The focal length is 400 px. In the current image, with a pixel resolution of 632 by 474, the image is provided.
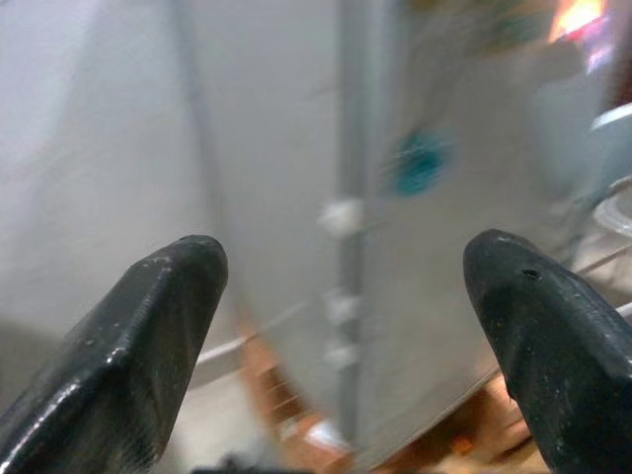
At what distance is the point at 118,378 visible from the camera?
0.186 feet

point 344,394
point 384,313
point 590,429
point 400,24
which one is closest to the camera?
point 590,429

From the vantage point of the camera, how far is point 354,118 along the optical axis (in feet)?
1.168

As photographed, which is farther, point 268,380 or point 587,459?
point 268,380

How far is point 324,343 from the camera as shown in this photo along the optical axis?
1.818 ft

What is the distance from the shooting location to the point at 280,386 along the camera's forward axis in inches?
32.34

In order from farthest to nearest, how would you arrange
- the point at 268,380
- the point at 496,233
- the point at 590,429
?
1. the point at 268,380
2. the point at 496,233
3. the point at 590,429

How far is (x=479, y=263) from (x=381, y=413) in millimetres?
521

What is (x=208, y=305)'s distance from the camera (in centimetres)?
9.1

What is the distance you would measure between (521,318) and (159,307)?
0.065 metres

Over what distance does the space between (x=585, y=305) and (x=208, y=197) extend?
818 mm

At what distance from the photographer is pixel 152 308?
65 mm

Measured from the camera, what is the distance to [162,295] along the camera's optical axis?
0.068m

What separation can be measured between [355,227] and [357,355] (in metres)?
0.175

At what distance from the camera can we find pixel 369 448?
58.9cm

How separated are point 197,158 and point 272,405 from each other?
0.522m

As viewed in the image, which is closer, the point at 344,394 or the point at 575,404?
the point at 575,404

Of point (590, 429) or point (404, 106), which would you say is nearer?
point (590, 429)

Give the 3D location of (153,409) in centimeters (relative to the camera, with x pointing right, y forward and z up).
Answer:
(-2.7, 6.6, -2.9)

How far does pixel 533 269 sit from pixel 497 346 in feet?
0.067

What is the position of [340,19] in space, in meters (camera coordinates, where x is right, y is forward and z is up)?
(0.017, 0.333, 0.179)

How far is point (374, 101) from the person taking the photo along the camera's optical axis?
33.1cm

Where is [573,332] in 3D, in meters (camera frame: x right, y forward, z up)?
(0.039, 0.062, -0.015)
